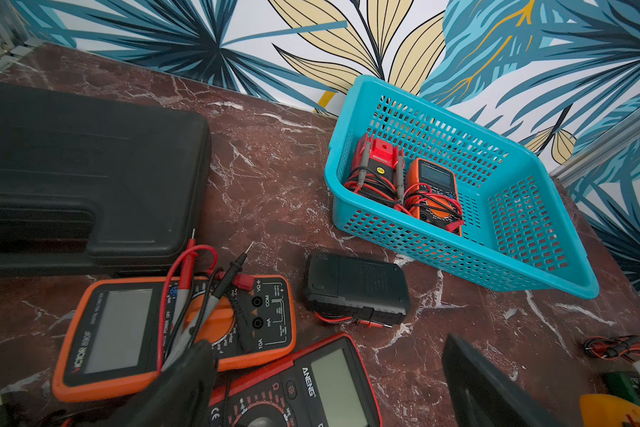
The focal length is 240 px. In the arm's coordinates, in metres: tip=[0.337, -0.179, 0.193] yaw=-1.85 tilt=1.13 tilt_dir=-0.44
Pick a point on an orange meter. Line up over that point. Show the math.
Orange meter: at (118, 333)
Where the gripper would land: (274, 376)
Gap right in the picture ≈ -0.124 m
Gap up in the picture ≈ 0.023 m
Picture right, in the arm's axes = (cos(yaw), sin(yaw)) = (cos(-1.85), sin(-1.85)) = (-0.276, -0.961)
Picture up, in the arm's axes = (-sin(yaw), cos(yaw)) = (0.961, -0.276)
Move = gap right × picture right + gap up × picture up = -0.124 × (-0.276, -0.961) + 0.023 × (0.961, -0.276) = (0.056, 0.113) m
Target = tip + move = (0.337, -0.179) + (0.056, 0.113) = (0.393, -0.066) m
Distance to move = √(0.056² + 0.113²) = 0.126 m
Lined up already (within 0.02 m)? 0.126 ≥ 0.02, so no
